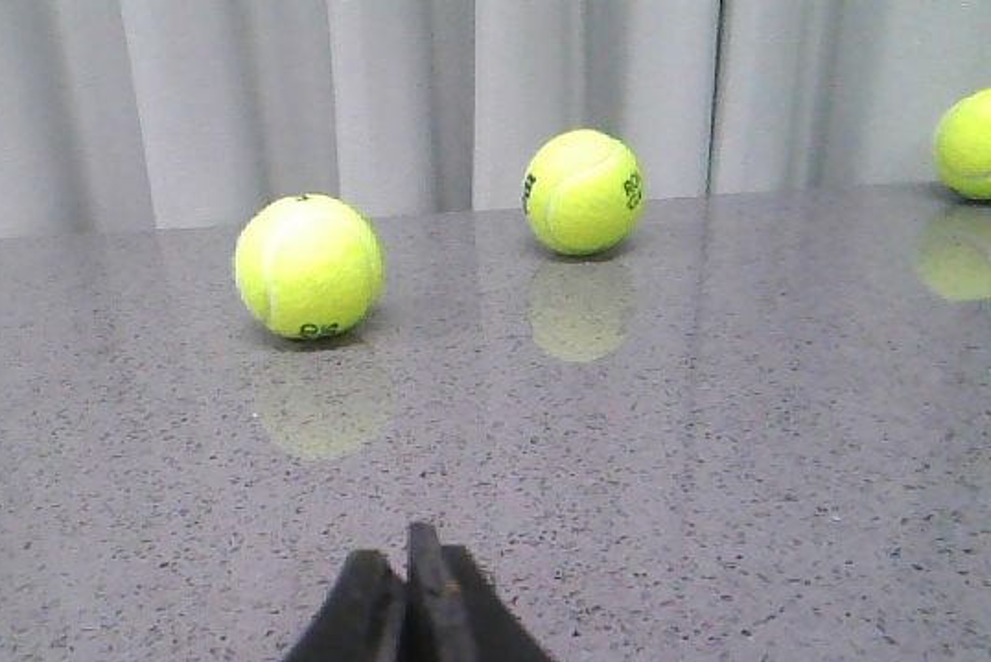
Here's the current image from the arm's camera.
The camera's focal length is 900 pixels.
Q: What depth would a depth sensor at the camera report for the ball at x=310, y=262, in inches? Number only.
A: 16.3
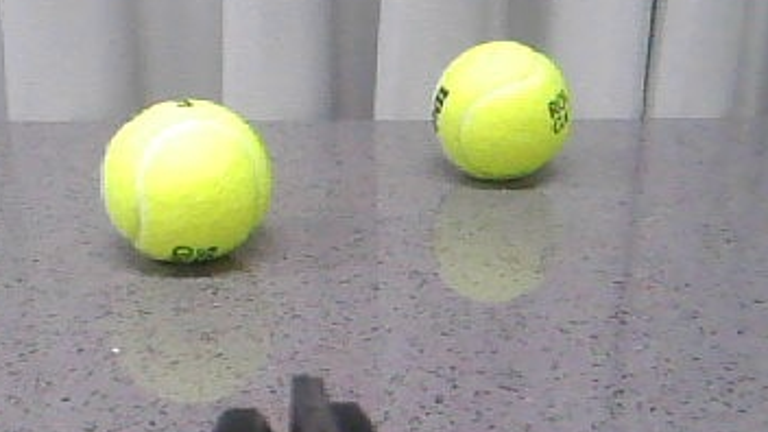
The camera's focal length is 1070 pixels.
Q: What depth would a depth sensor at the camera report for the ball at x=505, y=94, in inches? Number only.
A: 20.5
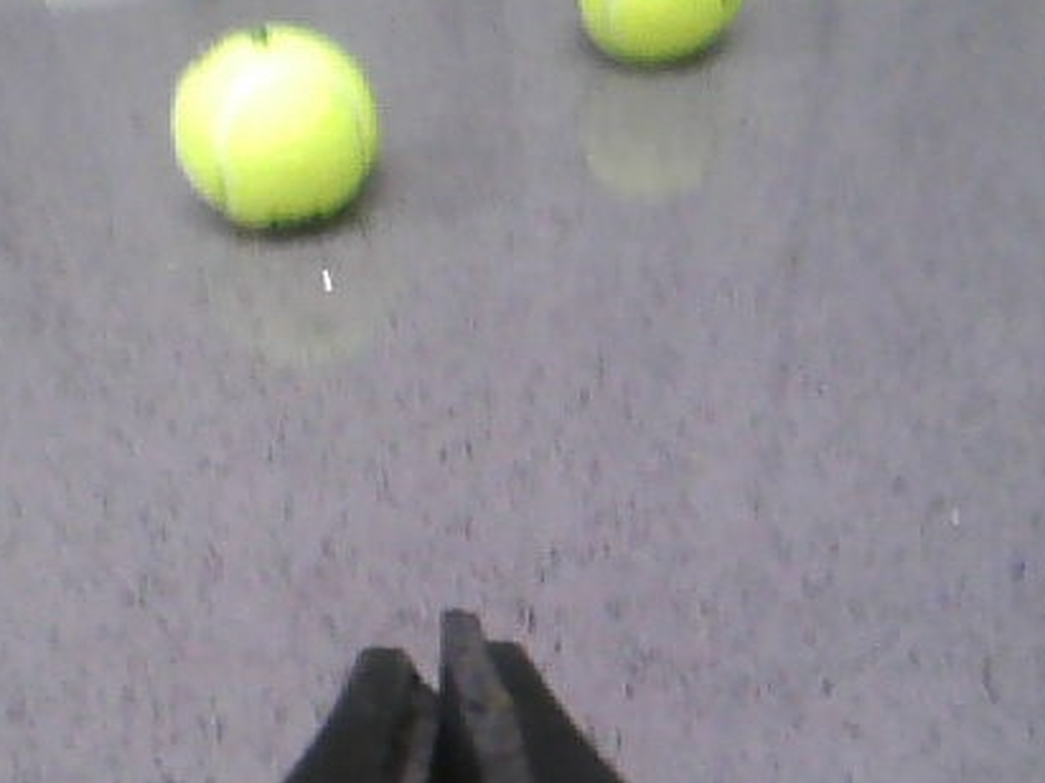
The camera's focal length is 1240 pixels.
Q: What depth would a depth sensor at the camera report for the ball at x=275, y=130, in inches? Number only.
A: 16.2
